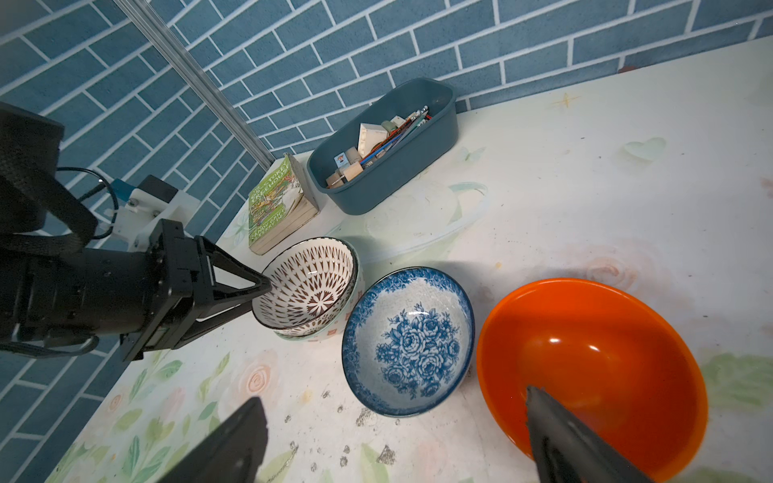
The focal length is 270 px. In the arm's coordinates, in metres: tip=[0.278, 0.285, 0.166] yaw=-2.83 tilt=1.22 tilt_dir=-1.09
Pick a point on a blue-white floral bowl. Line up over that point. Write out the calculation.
Blue-white floral bowl: pixel (408, 341)
Spot straight below the gripper: (480, 458)
Gap right in the image ≈ -0.049 m
Gap up in the image ≈ 0.088 m
Image right, in the arm's axes = (cos(yaw), sin(yaw)) = (cos(-2.83), sin(-2.83)) = (-0.952, -0.307)
Image up, in the arm's axes = (-sin(yaw), cos(yaw)) = (0.307, -0.952)
Move = gap right × image right + gap up × image up = -0.049 × (-0.952, -0.307) + 0.088 × (0.307, -0.952) = (0.074, -0.069) m
Target = tip + move = (0.278, 0.285) + (0.074, -0.069) = (0.352, 0.216) m
Length of the move = √(0.074² + (-0.069)²) = 0.101 m
Lined up before moving (within 0.02 m)? 0.101 ≥ 0.02, so no
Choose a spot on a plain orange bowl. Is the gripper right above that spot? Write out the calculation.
Plain orange bowl: pixel (593, 368)
Spot straight below the gripper: (480, 458)
Gap right in the image ≈ 0.091 m
Gap up in the image ≈ 0.044 m
Image right, in the arm's axes = (cos(yaw), sin(yaw)) = (cos(-2.83), sin(-2.83)) = (-0.952, -0.307)
Image up, in the arm's axes = (-sin(yaw), cos(yaw)) = (0.307, -0.952)
Move = gap right × image right + gap up × image up = 0.091 × (-0.952, -0.307) + 0.044 × (0.307, -0.952) = (-0.073, -0.070) m
Target = tip + move = (0.278, 0.285) + (-0.073, -0.070) = (0.205, 0.215) m
Length of the move = √((-0.073)² + (-0.070)²) = 0.101 m
Lined up (within 0.02 m)? 0.101 ≥ 0.02, so no
